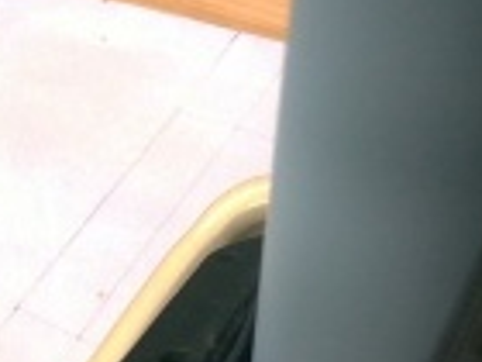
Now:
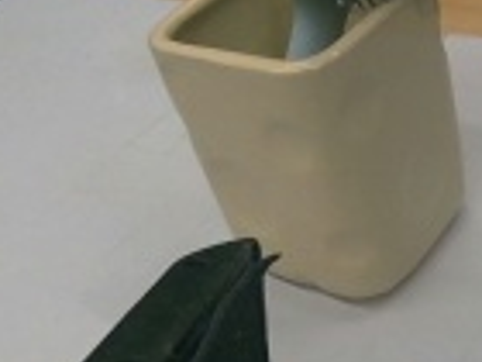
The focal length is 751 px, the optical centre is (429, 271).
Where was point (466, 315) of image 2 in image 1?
out of view
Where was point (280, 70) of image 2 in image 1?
out of view
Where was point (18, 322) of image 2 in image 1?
out of view
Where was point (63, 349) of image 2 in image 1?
out of view
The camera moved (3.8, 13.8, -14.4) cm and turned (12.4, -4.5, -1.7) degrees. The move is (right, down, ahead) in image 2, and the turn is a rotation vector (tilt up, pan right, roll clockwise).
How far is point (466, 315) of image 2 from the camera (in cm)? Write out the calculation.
Match in image 1: out of view, so can't triangulate
Depth ~ 28.5 cm
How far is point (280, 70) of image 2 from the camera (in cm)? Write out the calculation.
Match in image 1: out of view, so can't triangulate
Depth ~ 22.2 cm
